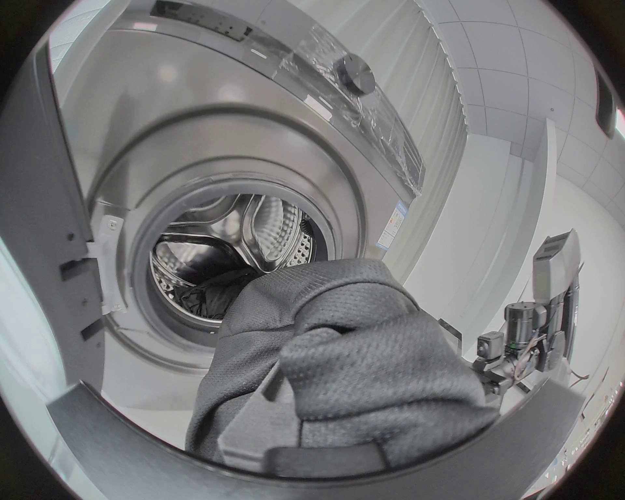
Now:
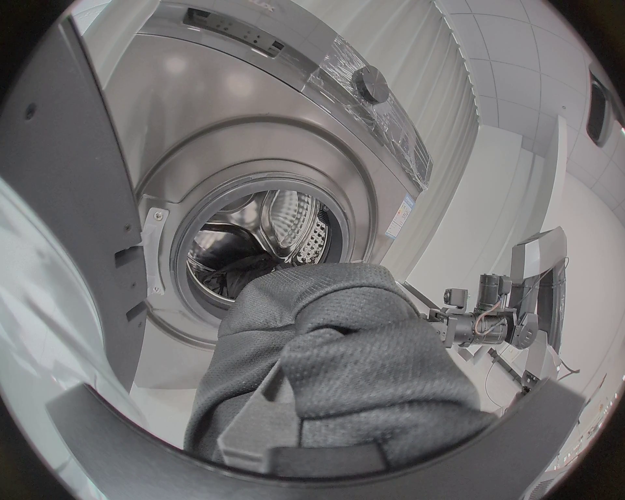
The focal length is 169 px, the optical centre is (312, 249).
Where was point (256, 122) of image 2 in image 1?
[222, 114]
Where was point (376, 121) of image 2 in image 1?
[362, 115]
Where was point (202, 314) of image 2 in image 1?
[170, 336]
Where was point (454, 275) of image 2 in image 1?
[448, 284]
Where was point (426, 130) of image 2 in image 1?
[415, 140]
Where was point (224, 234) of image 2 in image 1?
[205, 247]
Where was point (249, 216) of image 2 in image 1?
[230, 228]
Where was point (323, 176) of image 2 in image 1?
[302, 178]
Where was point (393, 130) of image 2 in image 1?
[381, 126]
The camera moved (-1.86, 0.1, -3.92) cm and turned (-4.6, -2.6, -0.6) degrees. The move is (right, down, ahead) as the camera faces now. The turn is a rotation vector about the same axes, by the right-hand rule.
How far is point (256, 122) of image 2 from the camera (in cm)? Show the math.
Same point in image 1: (222, 114)
Lens distortion: too large to triangulate
Depth by eye ≈ 15.8 cm
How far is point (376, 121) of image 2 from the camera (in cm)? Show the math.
Same point in image 1: (362, 115)
Lens distortion: too large to triangulate
Depth by eye ≈ 21.0 cm
